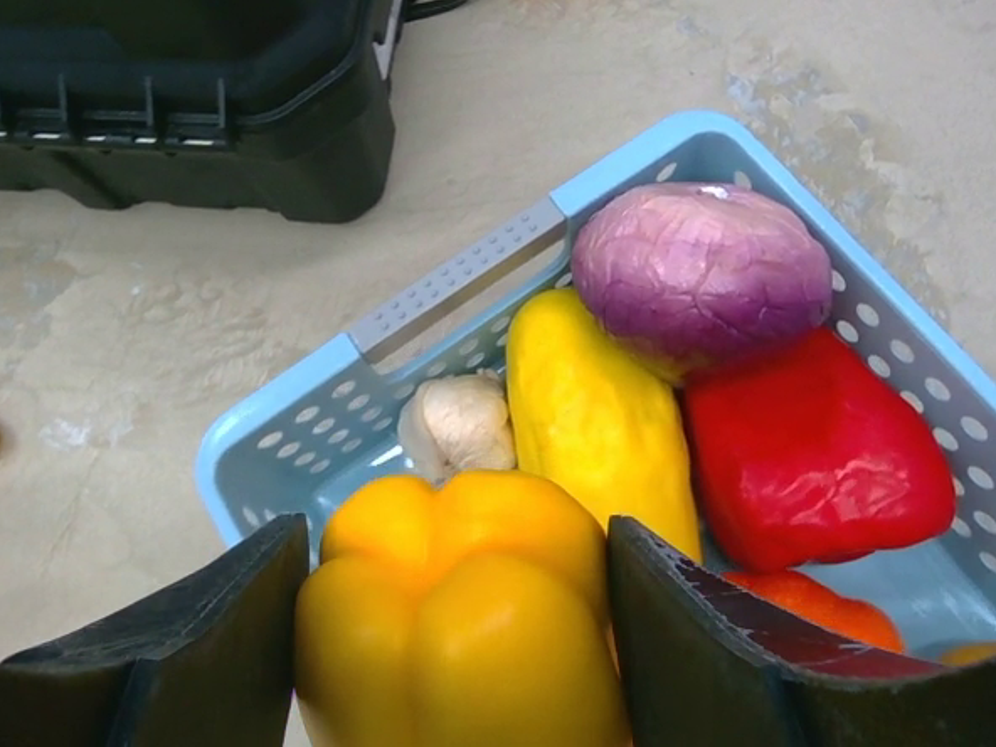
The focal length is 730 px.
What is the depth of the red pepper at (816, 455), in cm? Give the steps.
True size ≈ 7.1 cm
Opposite edges: (701, 501), (919, 416)
Size in pixels = sqrt((919 - 701)^2 + (501 - 416)^2) = 234 px
Distance = focal length * true size / size in pixels = 730 * 7.1 / 234 = 22.1 cm
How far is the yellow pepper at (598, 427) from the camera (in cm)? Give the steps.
True size ≈ 5.7 cm
Opposite edges: (515, 439), (680, 417)
Size in pixels = sqrt((680 - 515)^2 + (439 - 417)^2) = 166 px
Distance = focal length * true size / size in pixels = 730 * 5.7 / 166 = 25.1 cm
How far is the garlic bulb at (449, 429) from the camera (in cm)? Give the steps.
True size ≈ 4.1 cm
Opposite edges: (398, 440), (509, 418)
Size in pixels = sqrt((509 - 398)^2 + (440 - 418)^2) = 113 px
Distance = focal length * true size / size in pixels = 730 * 4.1 / 113 = 26.5 cm
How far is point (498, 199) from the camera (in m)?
0.336
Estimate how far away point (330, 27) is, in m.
0.226
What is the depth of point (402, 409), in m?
0.275
